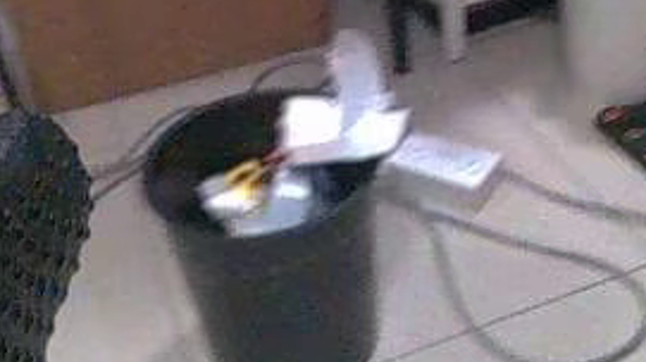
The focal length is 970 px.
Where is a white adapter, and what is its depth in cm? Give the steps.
Position in the image: (439, 172)
Edge pixels: (432, 202), (448, 140)
Span in pixels = √((448 - 432)² + (202 - 140)²) = 64 px
Actual span ≈ 9.0 cm
Distance = focal length · actual span / span in pixels = 970 · 9.0 / 64 = 136.4 cm
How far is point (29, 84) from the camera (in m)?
1.598
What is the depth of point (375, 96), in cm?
101.7
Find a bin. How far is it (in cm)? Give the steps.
Position in the image: (287, 298)
Edge pixels: (186, 282), (373, 203)
Span in pixels = √((373 - 186)² + (282 - 203)²) = 203 px
Actual span ≈ 20.0 cm
Distance = focal length · actual span / span in pixels = 970 · 20.0 / 203 = 95.6 cm
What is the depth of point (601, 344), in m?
1.051
